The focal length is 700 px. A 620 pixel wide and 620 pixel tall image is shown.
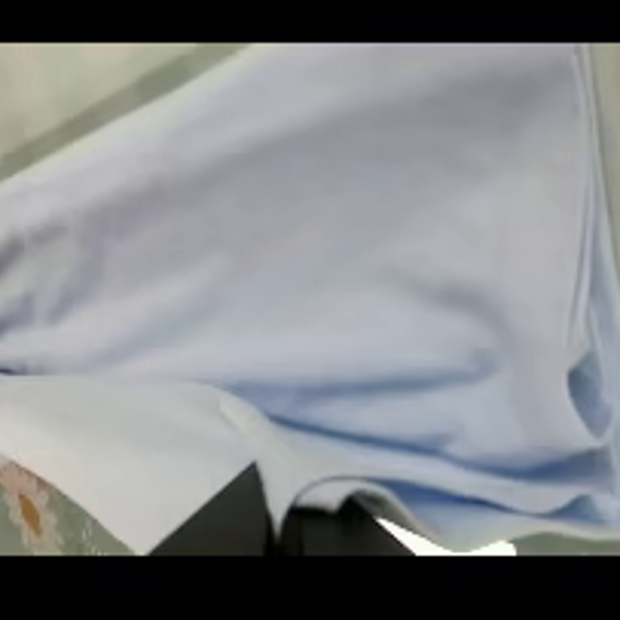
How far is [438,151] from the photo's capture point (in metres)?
0.236

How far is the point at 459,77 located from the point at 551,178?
4.2 cm

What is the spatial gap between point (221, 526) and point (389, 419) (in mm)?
142

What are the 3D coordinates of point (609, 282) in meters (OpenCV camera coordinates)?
(0.087, -0.008, 0.210)

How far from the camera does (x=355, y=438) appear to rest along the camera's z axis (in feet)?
0.927

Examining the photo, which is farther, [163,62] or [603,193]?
[163,62]

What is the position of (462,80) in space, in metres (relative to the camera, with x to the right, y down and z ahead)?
(0.047, -0.070, 0.221)

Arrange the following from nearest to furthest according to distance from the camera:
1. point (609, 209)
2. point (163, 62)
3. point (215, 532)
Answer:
point (215, 532) < point (609, 209) < point (163, 62)

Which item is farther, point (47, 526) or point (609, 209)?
point (47, 526)

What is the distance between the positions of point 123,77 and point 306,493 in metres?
0.239

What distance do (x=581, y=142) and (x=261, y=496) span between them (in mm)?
136

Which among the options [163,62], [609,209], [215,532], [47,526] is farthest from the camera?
[47,526]

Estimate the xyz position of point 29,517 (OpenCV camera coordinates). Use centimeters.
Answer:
(-25.6, 19.0, 62.0)

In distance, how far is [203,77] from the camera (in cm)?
28.9

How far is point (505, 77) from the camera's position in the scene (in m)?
0.213

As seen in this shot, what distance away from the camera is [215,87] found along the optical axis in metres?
0.285

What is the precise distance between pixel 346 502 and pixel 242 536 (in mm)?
29

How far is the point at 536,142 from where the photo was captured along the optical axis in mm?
216

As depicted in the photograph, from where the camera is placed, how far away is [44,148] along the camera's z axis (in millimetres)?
390

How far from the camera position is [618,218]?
20.3cm

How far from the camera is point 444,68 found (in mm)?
222

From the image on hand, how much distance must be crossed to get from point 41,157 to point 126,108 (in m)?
0.092

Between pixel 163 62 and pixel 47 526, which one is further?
pixel 47 526
